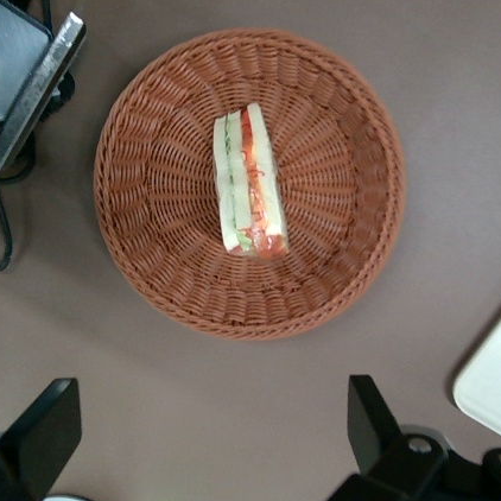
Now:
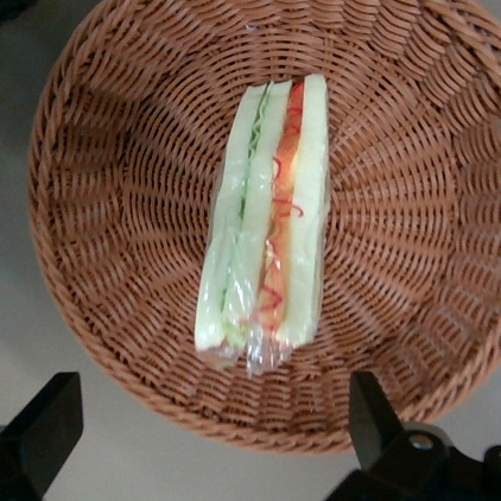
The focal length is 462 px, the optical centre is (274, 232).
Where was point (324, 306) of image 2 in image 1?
[291, 240]
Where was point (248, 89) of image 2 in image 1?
[216, 120]
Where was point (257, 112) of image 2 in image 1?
[225, 131]
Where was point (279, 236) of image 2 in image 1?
[255, 186]
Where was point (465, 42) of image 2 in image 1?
[326, 70]
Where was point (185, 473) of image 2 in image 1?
[228, 390]
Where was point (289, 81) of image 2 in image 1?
[238, 110]
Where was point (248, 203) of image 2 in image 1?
[234, 176]
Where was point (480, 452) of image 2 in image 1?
[412, 314]
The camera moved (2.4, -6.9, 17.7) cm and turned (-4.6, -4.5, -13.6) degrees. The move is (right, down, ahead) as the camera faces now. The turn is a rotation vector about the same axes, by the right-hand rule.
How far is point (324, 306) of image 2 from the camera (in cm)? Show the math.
In image 1: (291, 240)
Lens distortion: small
With the camera's turn undone = (291, 240) rotated by (4.6, 4.5, 13.6) degrees = (329, 211)
Shift in y = 211 - 306 = -95 px
Pixels from centre = 211 - 232 = -21 px
Depth = (focal length · move down - pixels from centre · move ahead) / shift = (462 · (-6.9) - (-21) · 17.7) / (-95) = (-3187.8 - (-371.7)) / (-95) = -2816.1 / (-95) = 29.6 cm
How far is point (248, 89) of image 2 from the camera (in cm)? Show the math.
In image 1: (216, 120)
Lens distortion: small
With the camera's turn undone = (216, 120) rotated by (4.6, 4.5, 13.6) degrees = (284, 74)
Shift in x = 284 - 248 = 36 px
Pixels from centre = 284 - 274 = 10 px
Depth = (focal length · move right - pixels from centre · move ahead) / shift = (462 · 2.4 - 10 · 17.7) / 36 = (1108.8 - 177) / 36 = 931.8 / 36 = 25.9 cm
